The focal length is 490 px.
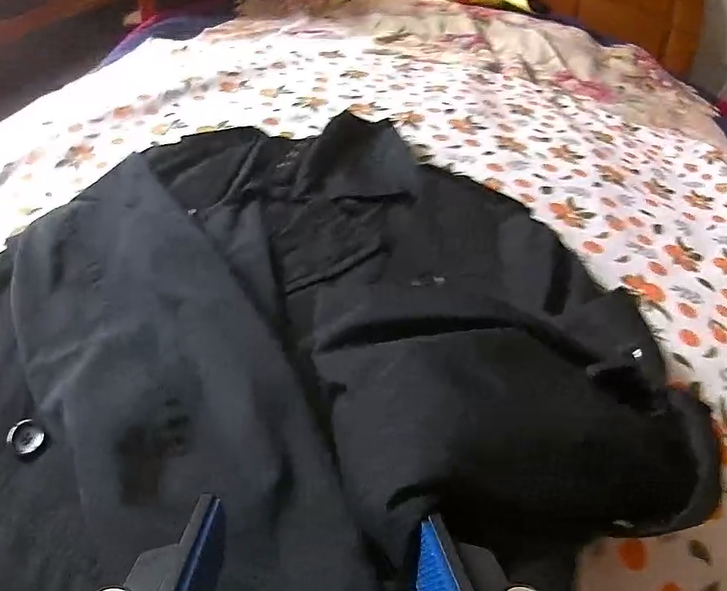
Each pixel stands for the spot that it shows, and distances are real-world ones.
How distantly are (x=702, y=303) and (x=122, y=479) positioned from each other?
492 mm

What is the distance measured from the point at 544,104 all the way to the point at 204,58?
0.638 metres

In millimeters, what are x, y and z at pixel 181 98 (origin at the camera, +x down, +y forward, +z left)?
(-297, 643, 253)

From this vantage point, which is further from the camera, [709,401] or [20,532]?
[709,401]

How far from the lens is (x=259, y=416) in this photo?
0.754 feet

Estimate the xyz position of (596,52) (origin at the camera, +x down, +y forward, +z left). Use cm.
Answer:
(-71.3, 116.5, -66.1)

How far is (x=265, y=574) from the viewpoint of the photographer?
173 mm

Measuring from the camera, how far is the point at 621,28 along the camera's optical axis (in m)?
1.328

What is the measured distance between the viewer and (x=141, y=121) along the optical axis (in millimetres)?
583

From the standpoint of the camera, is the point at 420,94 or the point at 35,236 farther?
the point at 420,94

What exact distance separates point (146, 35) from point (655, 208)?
1.112 metres

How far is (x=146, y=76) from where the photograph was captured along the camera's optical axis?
0.791m

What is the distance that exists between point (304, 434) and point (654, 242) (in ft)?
1.463

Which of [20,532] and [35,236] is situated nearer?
[20,532]

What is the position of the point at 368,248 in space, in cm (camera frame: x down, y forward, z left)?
(-3.6, 38.1, -0.4)

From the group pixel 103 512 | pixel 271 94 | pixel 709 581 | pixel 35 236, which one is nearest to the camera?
pixel 103 512

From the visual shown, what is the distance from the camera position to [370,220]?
406mm

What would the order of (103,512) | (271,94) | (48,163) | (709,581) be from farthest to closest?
(271,94) → (48,163) → (709,581) → (103,512)

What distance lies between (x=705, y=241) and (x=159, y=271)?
1.894 feet

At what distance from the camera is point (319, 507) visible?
0.666 feet

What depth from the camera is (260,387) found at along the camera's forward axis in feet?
0.798

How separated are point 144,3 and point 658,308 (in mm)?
1299

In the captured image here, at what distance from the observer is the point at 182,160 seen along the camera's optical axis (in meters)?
0.460
